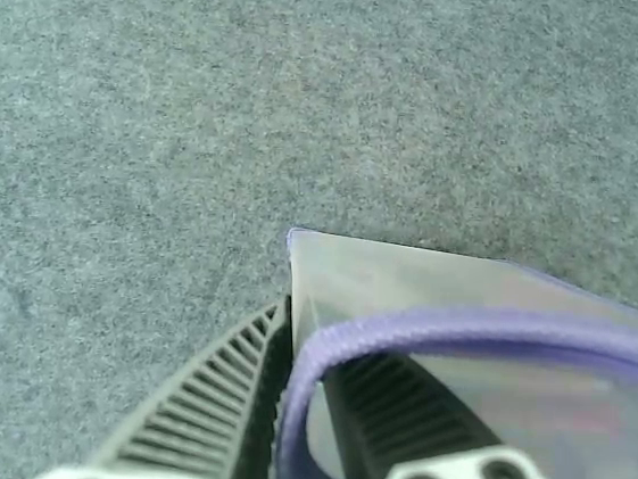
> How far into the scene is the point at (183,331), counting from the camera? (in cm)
27.6 cm
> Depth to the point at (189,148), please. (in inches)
11.9 in
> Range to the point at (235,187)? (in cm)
29.9 cm
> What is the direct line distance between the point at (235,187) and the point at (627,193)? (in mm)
248 mm
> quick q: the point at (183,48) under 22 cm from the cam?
no
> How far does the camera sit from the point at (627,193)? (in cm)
32.5 cm
